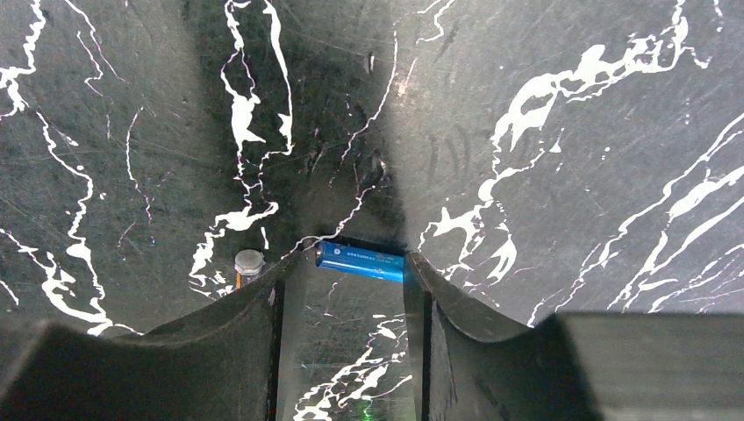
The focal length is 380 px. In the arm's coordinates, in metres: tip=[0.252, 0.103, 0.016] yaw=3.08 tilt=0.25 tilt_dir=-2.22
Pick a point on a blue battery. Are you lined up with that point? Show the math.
Blue battery: at (354, 260)
Where the gripper would land: (352, 259)
Offset right in the image: about 0.000 m
Offset up in the image: about 0.001 m
Image right, in the arm's axes = (cos(yaw), sin(yaw)) = (cos(3.08), sin(3.08)) = (-0.998, 0.062)
Image up, in the arm's axes = (-sin(yaw), cos(yaw)) = (-0.062, -0.998)
Move = offset right * image right + offset up * image up = 0.000 * (-0.998, 0.062) + 0.001 * (-0.062, -0.998) = (0.000, -0.001) m
Goal = tip + move = (0.252, 0.103) + (0.000, -0.001) = (0.252, 0.102) m
Length of the move = sqrt(0.000^2 + (-0.001)^2) = 0.001 m
Lined up (within 0.02 m)? 0.001 < 0.02, so yes
